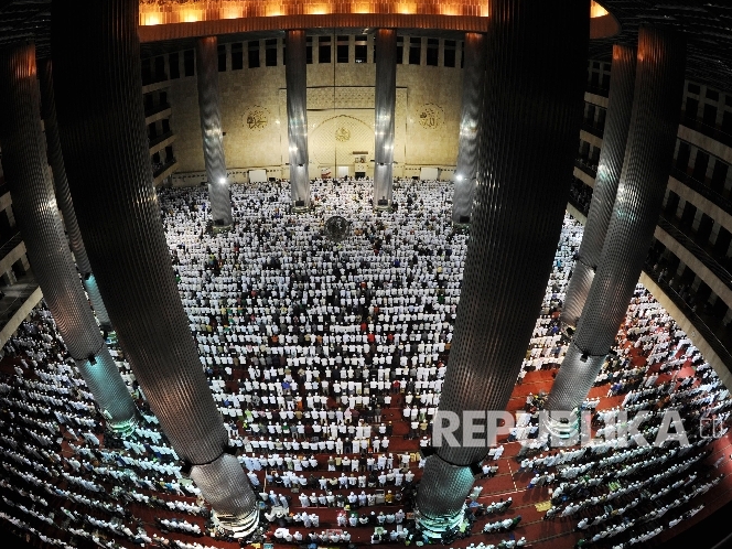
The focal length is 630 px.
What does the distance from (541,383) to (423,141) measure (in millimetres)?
27675

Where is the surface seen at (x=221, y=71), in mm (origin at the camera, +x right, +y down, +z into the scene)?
(-10303, -14457, 44873)

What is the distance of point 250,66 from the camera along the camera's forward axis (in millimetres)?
45461

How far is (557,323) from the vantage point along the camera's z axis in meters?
29.8

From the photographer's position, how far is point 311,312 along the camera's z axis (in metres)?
28.8

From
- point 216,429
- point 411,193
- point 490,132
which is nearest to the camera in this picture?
point 490,132

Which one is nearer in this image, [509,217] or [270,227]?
[509,217]

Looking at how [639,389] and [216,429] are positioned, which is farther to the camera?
[639,389]

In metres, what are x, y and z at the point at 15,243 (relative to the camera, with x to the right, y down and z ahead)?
(-14.73, -1.32, 26.61)

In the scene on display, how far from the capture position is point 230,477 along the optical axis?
18168 mm

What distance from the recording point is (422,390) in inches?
957

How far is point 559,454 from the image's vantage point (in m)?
20.9

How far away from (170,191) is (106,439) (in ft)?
85.2

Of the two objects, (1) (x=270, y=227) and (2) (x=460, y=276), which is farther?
(1) (x=270, y=227)

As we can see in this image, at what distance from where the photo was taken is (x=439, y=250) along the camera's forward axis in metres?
34.9

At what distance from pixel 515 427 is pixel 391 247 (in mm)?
14853

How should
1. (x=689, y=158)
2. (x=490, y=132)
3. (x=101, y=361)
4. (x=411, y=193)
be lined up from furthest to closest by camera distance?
(x=411, y=193)
(x=689, y=158)
(x=101, y=361)
(x=490, y=132)

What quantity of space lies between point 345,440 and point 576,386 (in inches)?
332

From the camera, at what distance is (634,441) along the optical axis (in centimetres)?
2197

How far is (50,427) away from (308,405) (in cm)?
926

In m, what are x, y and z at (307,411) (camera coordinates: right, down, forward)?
(-2.16, 5.02, 23.16)

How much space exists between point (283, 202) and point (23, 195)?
24.3m

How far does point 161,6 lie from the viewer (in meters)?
32.5
